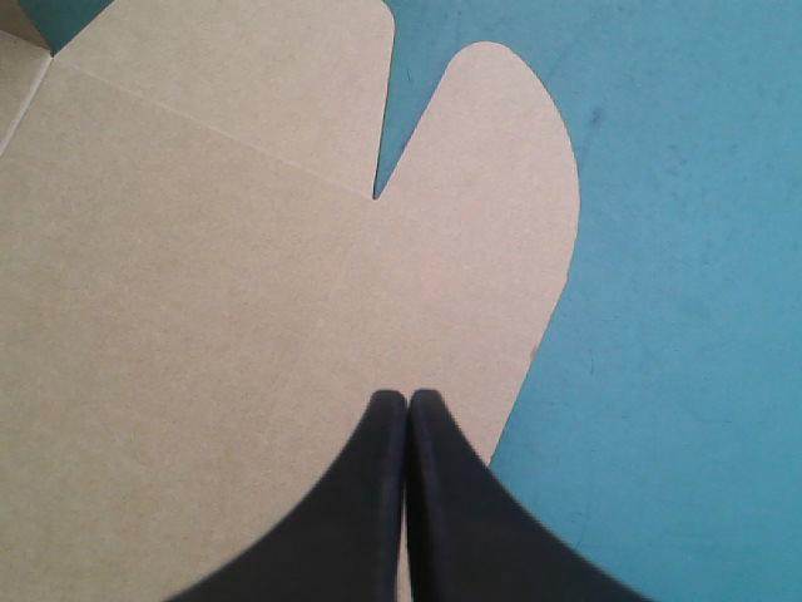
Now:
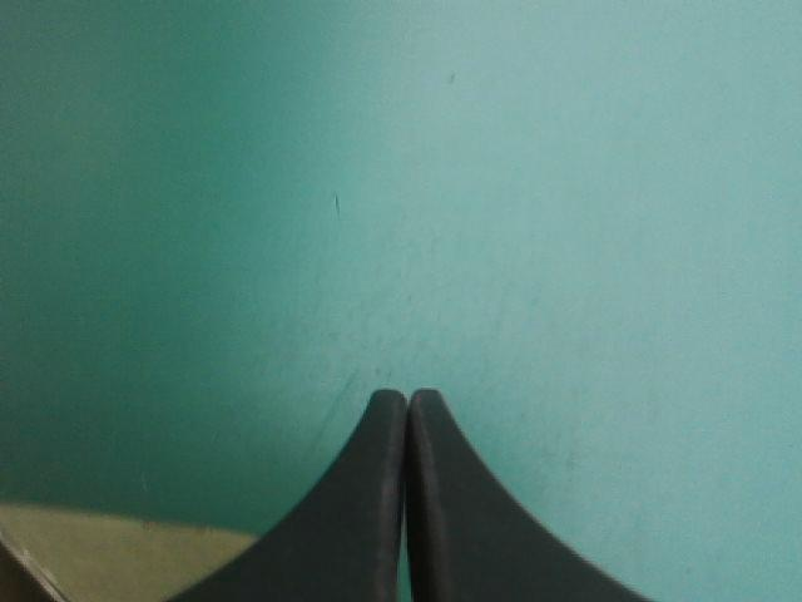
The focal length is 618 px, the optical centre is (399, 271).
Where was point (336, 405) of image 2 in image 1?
[586, 26]
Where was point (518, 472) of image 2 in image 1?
[741, 96]
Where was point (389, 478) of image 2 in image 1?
on the gripper
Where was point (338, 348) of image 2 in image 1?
out of view
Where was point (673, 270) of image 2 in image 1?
out of view
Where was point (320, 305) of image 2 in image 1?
out of view
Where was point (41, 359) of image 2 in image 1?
out of view
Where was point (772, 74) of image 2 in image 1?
out of view
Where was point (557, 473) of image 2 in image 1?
[775, 100]
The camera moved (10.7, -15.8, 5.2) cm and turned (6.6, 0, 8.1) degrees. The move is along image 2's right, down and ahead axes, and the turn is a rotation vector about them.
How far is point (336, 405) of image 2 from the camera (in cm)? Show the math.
Same point in image 1: (586, 26)
Lens distortion: small
With the camera's turn undone = (586, 26) rotated by (-6.6, 0, -8.1) degrees = (549, 82)
Parallax in y = 82 − 405 = -323 px
Pixels from centre = 82 − 271 = -189 px
Depth = (focal length × move down − pixels from centre × move ahead) ÷ parallax = (618 × (-15.8) − (-189) × 5.2) ÷ (-323) = (-9764.4 − (-982.8)) ÷ (-323) = -8781.6 ÷ (-323) = 27.2 cm
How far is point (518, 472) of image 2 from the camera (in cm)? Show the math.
Same point in image 1: (741, 96)
Lens distortion: small
With the camera's turn undone = (741, 96) rotated by (-6.6, 0, -8.1) degrees = (709, 126)
Parallax in y = 126 − 472 = -346 px
Pixels from centre = 126 − 271 = -145 px
Depth = (focal length × move down − pixels from centre × move ahead) ÷ parallax = (618 × (-15.8) − (-145) × 5.2) ÷ (-346) = (-9764.4 − (-754)) ÷ (-346) = -9010.4 ÷ (-346) = 26.0 cm
